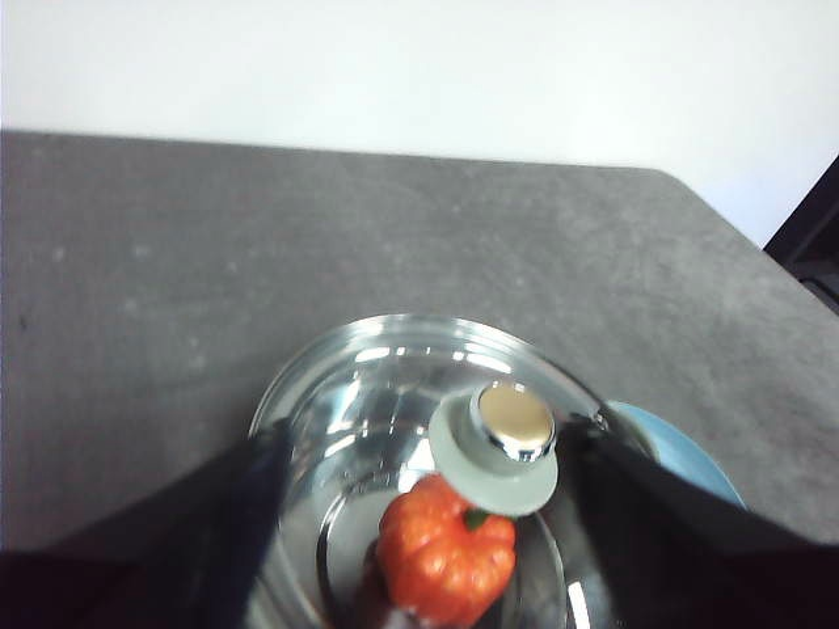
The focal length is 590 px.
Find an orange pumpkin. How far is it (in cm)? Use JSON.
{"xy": [438, 557], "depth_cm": 31.2}
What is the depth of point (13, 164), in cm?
58.6
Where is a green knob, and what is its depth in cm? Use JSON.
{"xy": [506, 439], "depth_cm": 26.9}
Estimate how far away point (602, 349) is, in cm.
67.0
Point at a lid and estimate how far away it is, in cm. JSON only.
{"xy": [354, 395], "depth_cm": 37.3}
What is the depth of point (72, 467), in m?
0.393
